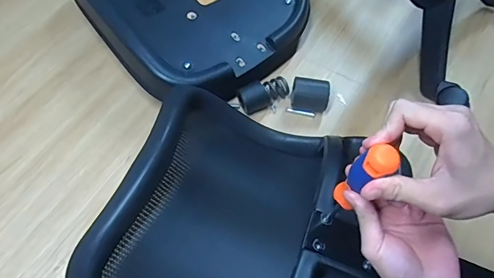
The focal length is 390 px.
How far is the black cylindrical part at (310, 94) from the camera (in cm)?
71.5
